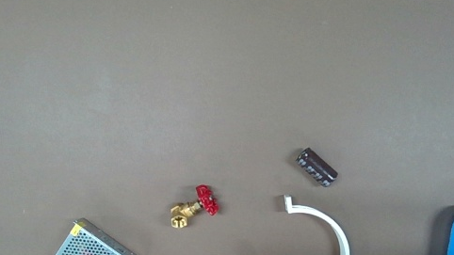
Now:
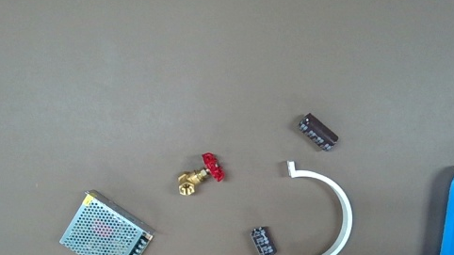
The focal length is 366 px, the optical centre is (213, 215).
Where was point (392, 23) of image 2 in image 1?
[395, 59]
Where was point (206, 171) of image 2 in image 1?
[200, 204]
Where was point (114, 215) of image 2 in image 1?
[103, 246]
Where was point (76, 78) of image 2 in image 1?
[68, 103]
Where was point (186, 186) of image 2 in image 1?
[179, 219]
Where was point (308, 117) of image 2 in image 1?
[307, 151]
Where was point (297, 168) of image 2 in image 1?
[294, 203]
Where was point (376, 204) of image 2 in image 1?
[374, 242]
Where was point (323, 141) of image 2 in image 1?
[322, 177]
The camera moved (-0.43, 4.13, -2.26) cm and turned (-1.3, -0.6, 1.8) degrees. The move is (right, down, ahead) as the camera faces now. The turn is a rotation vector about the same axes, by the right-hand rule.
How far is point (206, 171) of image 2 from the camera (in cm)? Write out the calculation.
Match in image 1: (200, 204)
Lens distortion: small
Corrected for the turn = (200, 204) rotated by (1.3, 0.6, -1.8) degrees = (203, 196)
Parallax in y = 196 − 171 = 25 px
Pixels from centre = 196 − 215 = -19 px
Depth = (focal length × move down − pixels from centre × move ahead) / parallax = (366 × 4.13 − (-19) × (-2.26)) / 25 = (1511.58 − 42.94) / 25 = 1468.64 / 25 = 58.7 cm
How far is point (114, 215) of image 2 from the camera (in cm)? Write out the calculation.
Match in image 1: (103, 246)
Lens distortion: small
Corrected for the turn = (103, 246) rotated by (1.3, 0.6, -1.8) degrees = (108, 241)
Parallax in y = 241 − 215 = 26 px
Pixels from centre = 241 − 215 = 26 px
Depth = (focal length × move down − pixels from centre × move ahead) / parallax = (366 × 4.13 − 26 × (-2.26)) / 26 = (1511.58 − (-58.76)) / 26 = 1570.34 / 26 = 60.4 cm
